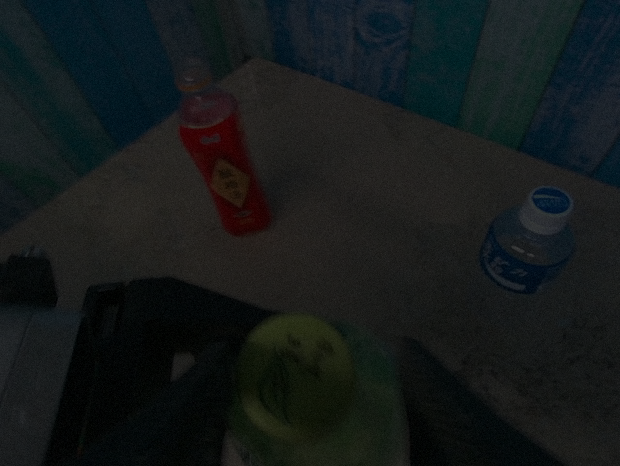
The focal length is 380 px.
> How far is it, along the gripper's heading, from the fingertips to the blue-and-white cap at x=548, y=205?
7.0 in
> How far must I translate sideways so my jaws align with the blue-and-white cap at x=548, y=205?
6.5 in right
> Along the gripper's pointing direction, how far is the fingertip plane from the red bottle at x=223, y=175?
12.0 in
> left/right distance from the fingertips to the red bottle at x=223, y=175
3.8 in left
